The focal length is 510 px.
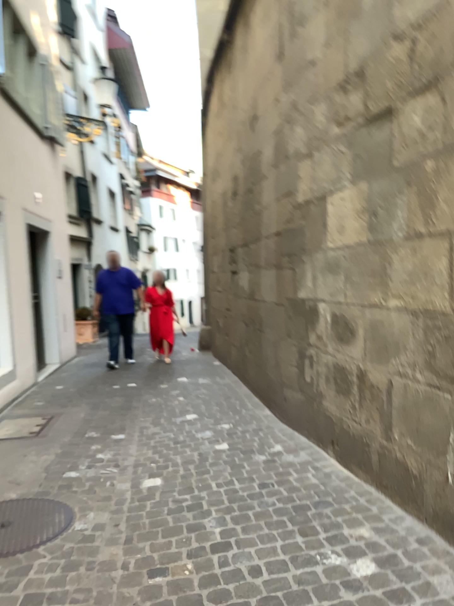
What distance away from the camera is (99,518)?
8.99 feet

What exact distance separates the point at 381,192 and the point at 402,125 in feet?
1.23

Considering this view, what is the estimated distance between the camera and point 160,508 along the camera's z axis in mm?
2793

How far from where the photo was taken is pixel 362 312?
2965 millimetres

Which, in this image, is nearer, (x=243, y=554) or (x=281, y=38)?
(x=243, y=554)

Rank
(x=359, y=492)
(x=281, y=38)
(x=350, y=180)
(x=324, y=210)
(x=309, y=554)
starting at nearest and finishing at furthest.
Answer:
1. (x=309, y=554)
2. (x=359, y=492)
3. (x=350, y=180)
4. (x=324, y=210)
5. (x=281, y=38)

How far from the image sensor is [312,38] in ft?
11.4

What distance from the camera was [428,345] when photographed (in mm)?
2383

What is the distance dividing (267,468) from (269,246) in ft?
6.44

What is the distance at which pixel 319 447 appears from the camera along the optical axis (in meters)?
3.56

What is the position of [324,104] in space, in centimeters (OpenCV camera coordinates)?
(66, -130, 345)

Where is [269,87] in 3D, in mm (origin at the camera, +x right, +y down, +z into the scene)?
(374, -1790, 4379)

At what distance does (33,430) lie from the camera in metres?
4.30

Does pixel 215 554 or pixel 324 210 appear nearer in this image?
pixel 215 554

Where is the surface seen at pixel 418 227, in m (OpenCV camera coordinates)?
(0.92, -0.33, 2.44)

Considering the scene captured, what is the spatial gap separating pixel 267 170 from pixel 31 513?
3197 millimetres

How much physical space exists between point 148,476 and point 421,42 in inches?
112

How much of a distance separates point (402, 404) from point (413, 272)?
67cm

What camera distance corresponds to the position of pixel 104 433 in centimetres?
424

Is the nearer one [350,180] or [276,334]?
[350,180]

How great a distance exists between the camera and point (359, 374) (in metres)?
3.02

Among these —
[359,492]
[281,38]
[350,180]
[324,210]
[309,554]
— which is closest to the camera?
[309,554]

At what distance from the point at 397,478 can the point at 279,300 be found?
1903 mm
